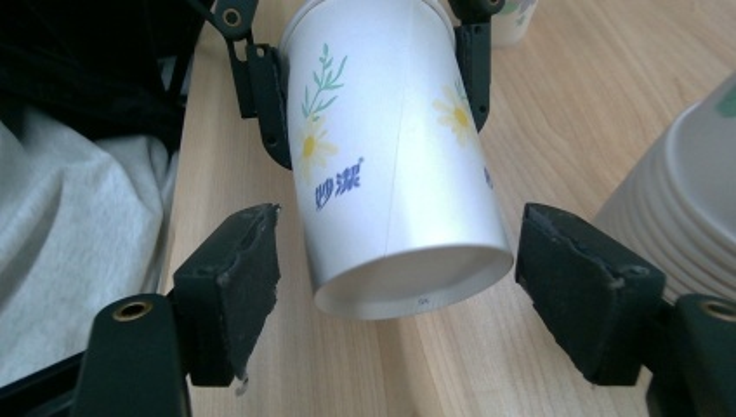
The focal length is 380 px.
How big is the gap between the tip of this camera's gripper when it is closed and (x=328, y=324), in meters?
0.103

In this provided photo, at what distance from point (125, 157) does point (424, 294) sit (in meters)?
0.261

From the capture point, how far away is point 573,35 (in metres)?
0.296

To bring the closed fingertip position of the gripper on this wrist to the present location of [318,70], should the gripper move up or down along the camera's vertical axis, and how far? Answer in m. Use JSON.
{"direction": "up", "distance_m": 0.040}

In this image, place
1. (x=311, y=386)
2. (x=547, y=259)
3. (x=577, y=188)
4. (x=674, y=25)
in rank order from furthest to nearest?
(x=674, y=25)
(x=577, y=188)
(x=311, y=386)
(x=547, y=259)

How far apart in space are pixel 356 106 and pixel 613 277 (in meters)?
0.072

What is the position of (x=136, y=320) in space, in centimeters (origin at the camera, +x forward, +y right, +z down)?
(6.2, -3.8, 1.9)

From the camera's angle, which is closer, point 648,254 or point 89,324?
point 648,254

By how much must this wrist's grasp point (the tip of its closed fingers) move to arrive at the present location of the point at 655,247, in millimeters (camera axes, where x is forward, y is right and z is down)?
(12, 87, 7)

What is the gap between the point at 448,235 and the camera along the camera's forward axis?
74 millimetres

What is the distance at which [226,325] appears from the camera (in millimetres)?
68

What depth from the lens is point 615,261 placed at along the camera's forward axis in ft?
0.225

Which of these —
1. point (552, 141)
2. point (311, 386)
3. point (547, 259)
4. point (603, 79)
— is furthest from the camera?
point (603, 79)

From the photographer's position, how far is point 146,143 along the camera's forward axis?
0.293 m

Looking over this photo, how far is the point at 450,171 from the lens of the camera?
0.320 ft

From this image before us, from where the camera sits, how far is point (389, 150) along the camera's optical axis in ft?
0.320

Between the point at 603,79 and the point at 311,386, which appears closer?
the point at 311,386

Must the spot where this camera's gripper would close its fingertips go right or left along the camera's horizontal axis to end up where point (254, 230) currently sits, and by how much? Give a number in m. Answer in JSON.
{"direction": "left", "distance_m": 0.034}

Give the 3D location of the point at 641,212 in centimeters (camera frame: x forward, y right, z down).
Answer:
(12.9, 9.4, 0.2)

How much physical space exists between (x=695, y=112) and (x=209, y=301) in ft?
0.479

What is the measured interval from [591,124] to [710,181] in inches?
6.44

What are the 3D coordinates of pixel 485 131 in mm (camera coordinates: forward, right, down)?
(254, 80, -52)

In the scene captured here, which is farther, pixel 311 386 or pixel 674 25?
pixel 674 25

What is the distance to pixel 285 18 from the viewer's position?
1.146ft

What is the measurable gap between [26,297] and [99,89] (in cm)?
15.8

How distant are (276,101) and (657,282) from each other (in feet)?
0.312

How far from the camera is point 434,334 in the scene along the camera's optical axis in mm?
187
